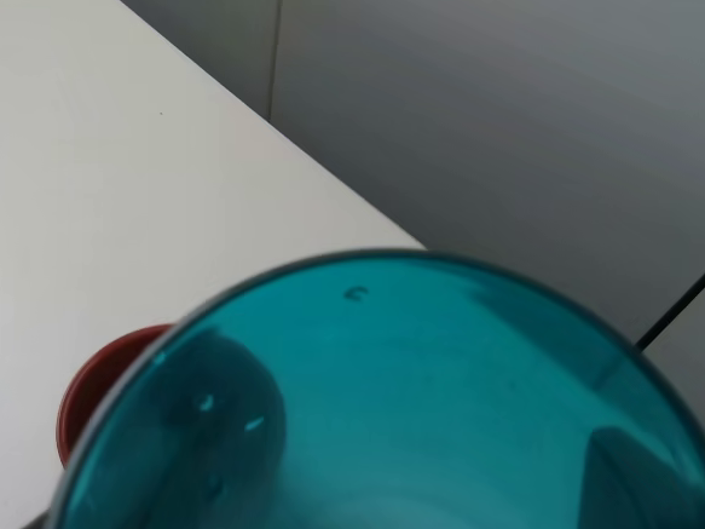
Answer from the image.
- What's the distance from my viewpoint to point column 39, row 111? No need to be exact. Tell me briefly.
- Close to 46 centimeters.
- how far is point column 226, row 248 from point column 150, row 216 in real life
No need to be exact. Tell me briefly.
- I get 5 centimeters.
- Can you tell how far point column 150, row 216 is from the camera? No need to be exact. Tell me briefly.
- Its depth is about 43 centimeters.
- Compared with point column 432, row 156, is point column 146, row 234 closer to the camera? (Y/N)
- Y
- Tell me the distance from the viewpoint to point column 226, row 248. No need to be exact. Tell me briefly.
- About 43 centimeters from the camera.
